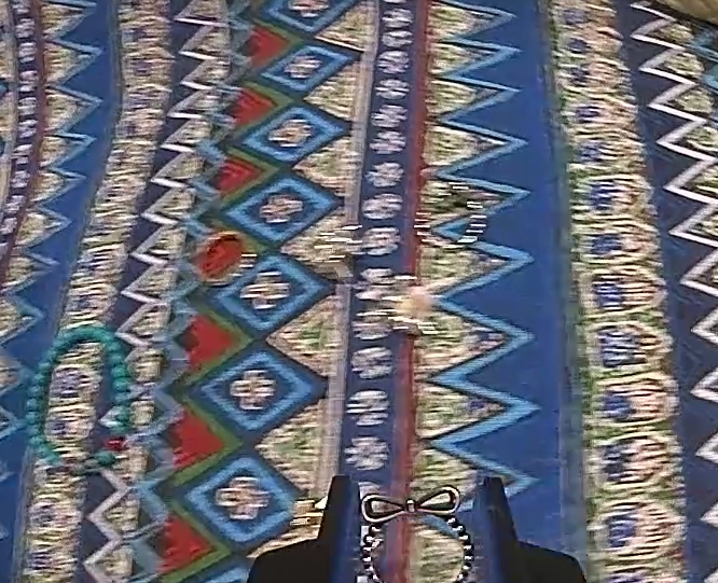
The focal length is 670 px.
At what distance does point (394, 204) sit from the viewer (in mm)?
238

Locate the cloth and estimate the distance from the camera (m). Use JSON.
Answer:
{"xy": [523, 148], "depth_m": 0.231}

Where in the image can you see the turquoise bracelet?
(83, 392)

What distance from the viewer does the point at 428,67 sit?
0.262 metres

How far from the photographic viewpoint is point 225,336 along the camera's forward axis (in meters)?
0.238

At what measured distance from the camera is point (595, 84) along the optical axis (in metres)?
0.233

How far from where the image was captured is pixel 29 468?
0.244m

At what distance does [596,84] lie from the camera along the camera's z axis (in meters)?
0.233

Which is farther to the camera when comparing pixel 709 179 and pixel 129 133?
pixel 129 133

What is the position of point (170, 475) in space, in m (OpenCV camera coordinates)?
(-0.067, 0.064, 0.221)

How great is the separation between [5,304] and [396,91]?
20.7 centimetres

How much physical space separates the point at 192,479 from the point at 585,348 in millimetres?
137

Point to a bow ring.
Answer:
[417, 546]

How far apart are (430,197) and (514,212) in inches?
1.22

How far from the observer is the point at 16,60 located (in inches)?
12.94

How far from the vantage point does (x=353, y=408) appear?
8.25 inches

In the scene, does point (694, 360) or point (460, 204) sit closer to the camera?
point (694, 360)

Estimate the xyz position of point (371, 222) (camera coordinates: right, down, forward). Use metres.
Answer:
(0.004, -0.025, 0.238)

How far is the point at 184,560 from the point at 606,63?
9.41 inches

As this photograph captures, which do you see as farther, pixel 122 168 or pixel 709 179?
pixel 122 168
